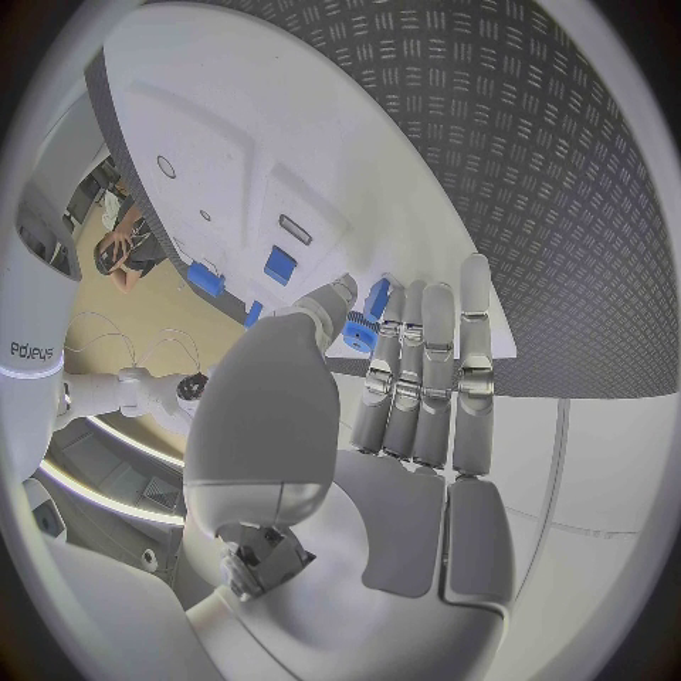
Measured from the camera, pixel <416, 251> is 4 inches away.
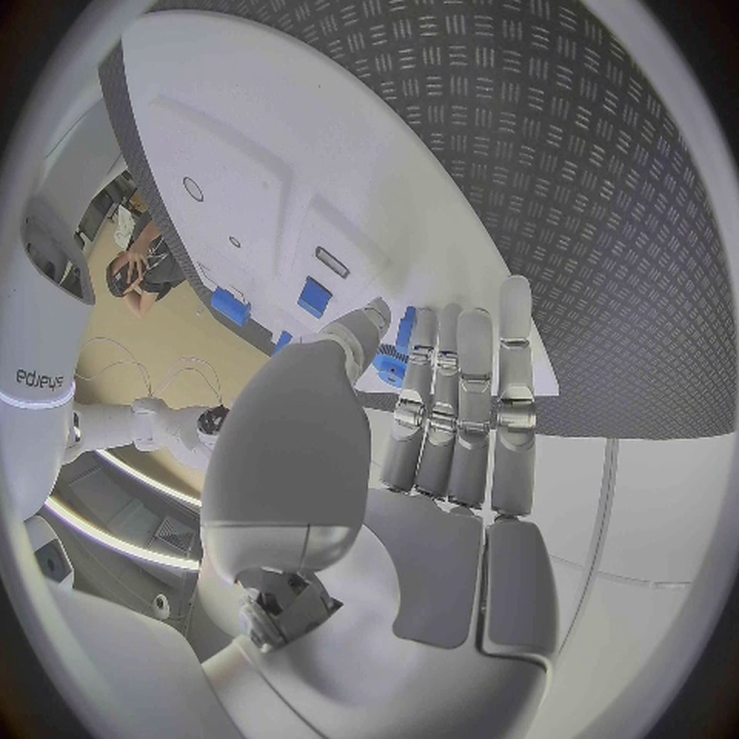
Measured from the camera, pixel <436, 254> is 4 inches away.
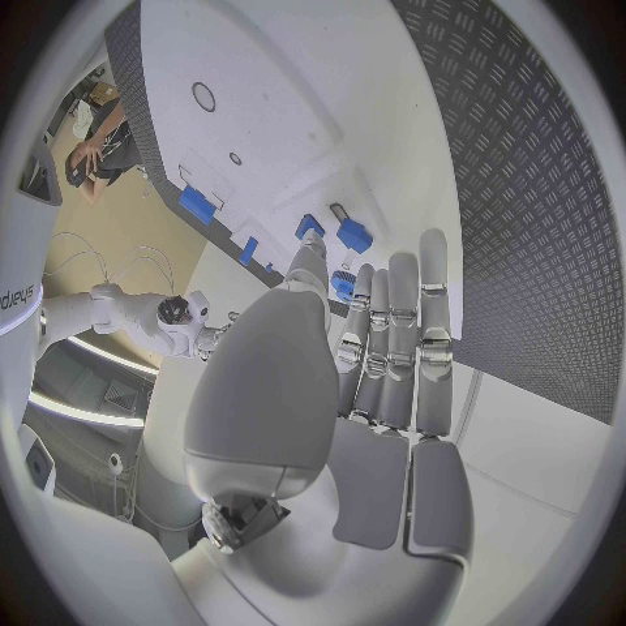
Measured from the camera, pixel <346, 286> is 9 inches away.
